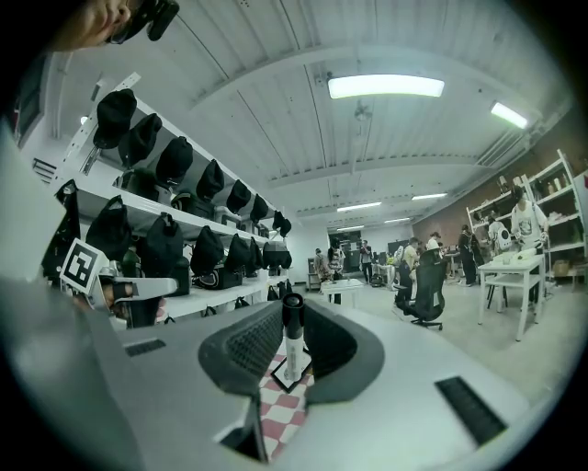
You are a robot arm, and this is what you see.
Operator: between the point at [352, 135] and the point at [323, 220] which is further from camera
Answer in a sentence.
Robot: It would be the point at [323, 220].
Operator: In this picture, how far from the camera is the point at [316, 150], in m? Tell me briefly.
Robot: Roughly 2.02 metres.
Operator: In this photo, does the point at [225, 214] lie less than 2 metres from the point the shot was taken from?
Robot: Yes
